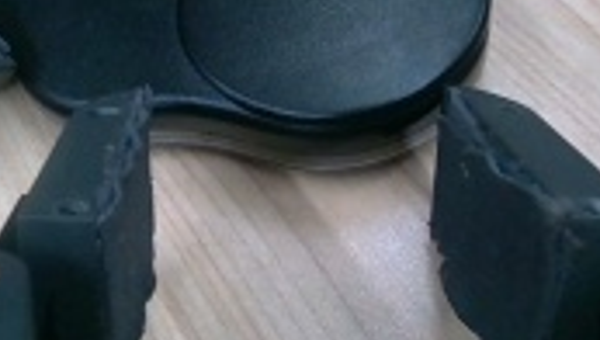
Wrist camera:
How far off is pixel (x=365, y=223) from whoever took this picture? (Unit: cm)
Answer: About 11.5 cm
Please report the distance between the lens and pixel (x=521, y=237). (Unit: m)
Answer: About 0.073 m
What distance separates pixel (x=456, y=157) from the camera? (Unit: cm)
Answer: About 8.6 cm
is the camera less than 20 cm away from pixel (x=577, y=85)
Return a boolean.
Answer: True
